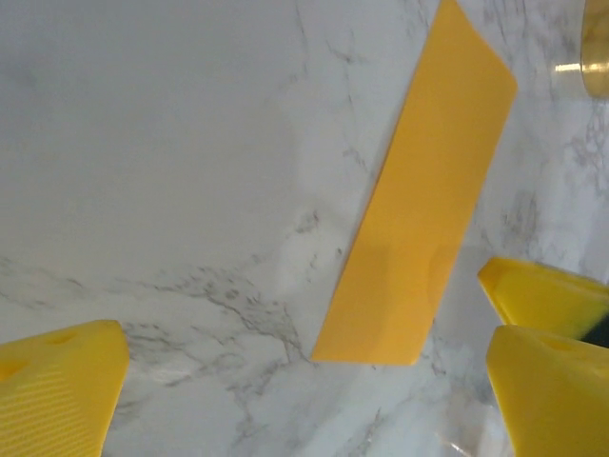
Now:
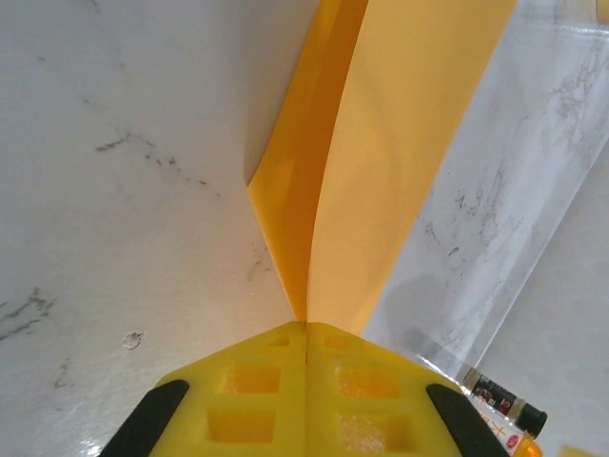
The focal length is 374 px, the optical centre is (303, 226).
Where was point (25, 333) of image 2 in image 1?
[311, 232]
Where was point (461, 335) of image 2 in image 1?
hidden
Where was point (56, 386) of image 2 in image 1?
[313, 266]
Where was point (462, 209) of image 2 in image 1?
[508, 226]
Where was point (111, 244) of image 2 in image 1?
[341, 198]
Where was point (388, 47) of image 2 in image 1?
[450, 116]
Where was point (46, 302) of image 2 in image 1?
[319, 219]
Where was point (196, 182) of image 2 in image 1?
[371, 175]
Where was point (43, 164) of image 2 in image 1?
[330, 159]
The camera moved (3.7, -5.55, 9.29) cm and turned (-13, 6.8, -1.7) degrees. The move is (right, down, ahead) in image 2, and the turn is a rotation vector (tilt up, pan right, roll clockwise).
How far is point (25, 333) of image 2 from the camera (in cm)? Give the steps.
Match in image 1: (311, 232)
Lens distortion: small
Without the rotation = (311, 232) rotated by (13, -6.8, 1.7) degrees = (267, 145)
Shift in x = 267 - 25 = 242 px
Pixels from centre = 267 - 303 = -36 px
Depth = (focal length * move right - pixels from centre * move ahead) / shift = (374 * 3.7 - (-36) * 9.29) / 242 = (1383.8 - (-334.44)) / 242 = 1718.24 / 242 = 7.1 cm
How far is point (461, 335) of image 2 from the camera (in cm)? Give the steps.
Match in image 1: hidden, so can't triangulate
Depth ~ 38.4 cm
